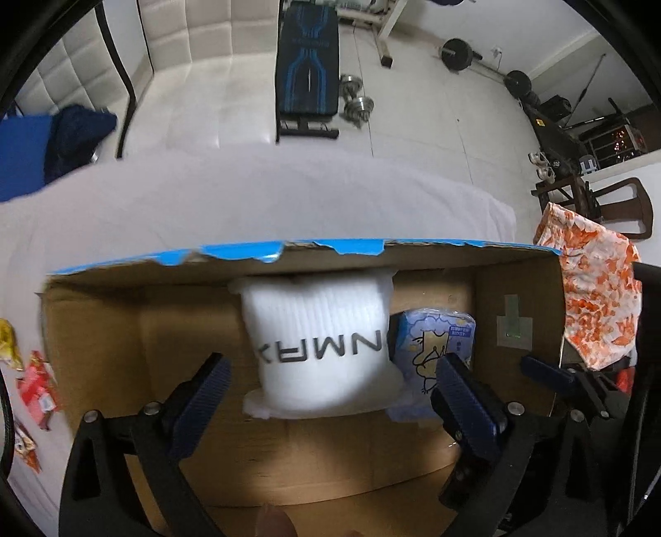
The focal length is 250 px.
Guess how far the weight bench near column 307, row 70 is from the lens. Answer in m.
0.824 meters
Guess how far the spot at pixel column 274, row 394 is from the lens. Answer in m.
0.146 meters
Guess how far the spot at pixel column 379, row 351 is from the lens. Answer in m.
0.149 meters
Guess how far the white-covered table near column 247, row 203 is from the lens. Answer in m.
0.190 meters
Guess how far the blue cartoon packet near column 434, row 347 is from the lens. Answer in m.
0.180 meters
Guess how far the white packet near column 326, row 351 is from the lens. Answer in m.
0.144 meters
